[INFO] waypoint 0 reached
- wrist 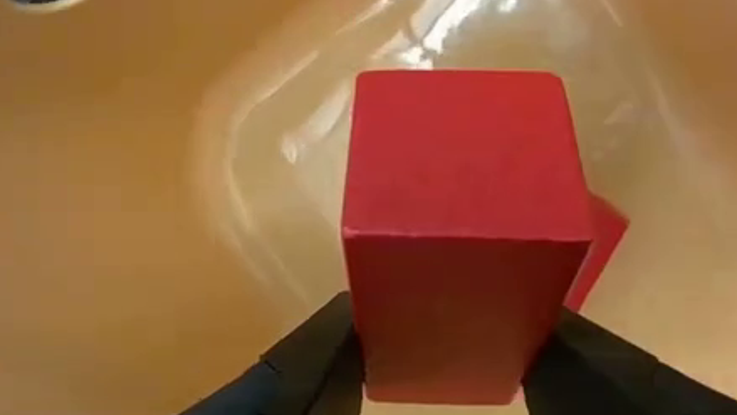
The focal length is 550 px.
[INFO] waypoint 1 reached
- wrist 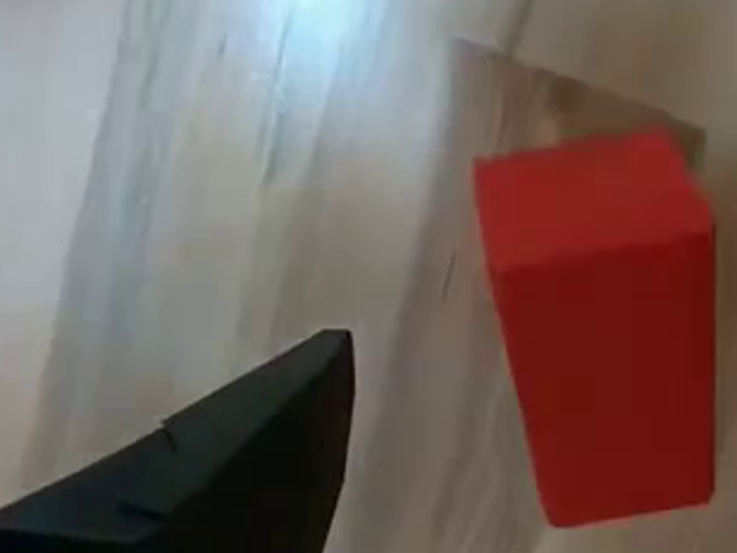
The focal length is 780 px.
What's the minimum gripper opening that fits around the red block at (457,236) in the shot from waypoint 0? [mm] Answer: 30
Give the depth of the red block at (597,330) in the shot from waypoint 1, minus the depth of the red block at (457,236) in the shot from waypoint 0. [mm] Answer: 34
